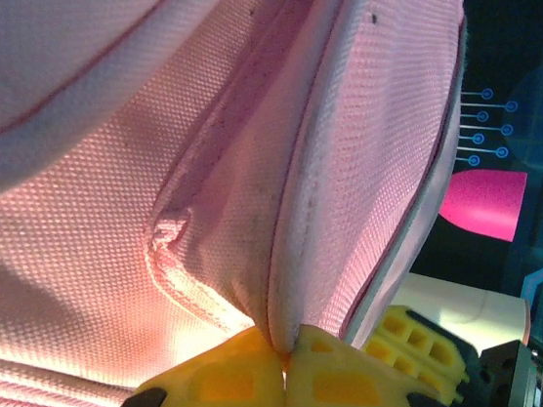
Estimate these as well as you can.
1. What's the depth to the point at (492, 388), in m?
0.166 meters
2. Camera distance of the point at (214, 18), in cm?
11.0 centimeters
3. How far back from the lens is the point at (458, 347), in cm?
17.3 centimeters
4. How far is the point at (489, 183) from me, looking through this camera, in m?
0.443 meters
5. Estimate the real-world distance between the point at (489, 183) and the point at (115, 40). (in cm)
46.1 centimeters
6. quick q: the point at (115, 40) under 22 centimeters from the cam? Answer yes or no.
yes
